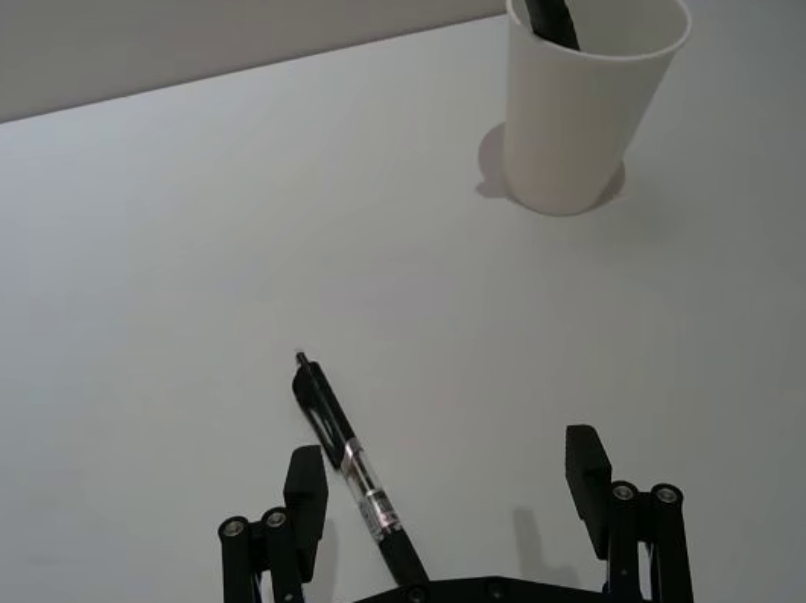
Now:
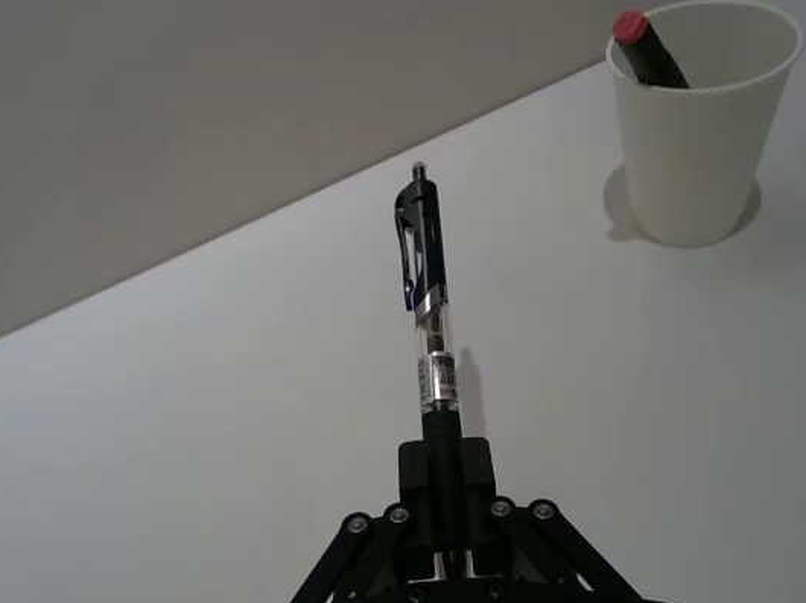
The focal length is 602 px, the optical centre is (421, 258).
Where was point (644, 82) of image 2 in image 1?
[538, 35]
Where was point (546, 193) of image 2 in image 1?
[424, 137]
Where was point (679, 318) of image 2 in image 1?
[530, 281]
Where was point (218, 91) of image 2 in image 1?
out of view
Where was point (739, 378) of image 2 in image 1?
[574, 347]
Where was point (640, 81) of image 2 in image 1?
[535, 32]
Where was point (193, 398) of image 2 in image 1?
out of view
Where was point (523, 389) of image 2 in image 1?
[366, 333]
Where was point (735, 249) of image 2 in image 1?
[592, 224]
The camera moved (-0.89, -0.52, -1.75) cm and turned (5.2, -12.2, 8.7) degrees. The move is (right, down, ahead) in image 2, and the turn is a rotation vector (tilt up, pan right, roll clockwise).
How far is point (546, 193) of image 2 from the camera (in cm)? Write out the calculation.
Same point in image 1: (424, 137)
Lens distortion: small
Without the rotation = (424, 137) rotated by (-5.2, 12.2, -8.7) degrees = (538, 182)
Shift in y = 182 - 193 = -11 px
Pixels from centre = 182 - 258 = -76 px
Depth = (focal length · move down - pixels from centre · move ahead) / shift = (602 · (-0.52) - (-76) · (-1.75)) / (-11) = (-313.04 - 133) / (-11) = -446.04 / (-11) = 40.5 cm
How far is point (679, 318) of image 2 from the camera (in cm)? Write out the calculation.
Same point in image 1: (530, 281)
Lens distortion: small
Without the rotation = (530, 281) rotated by (-5.2, 12.2, -8.7) degrees = (678, 311)
Shift in y = 311 - 318 = -7 px, too small to triangulate
Depth by eye ≈ 31.6 cm
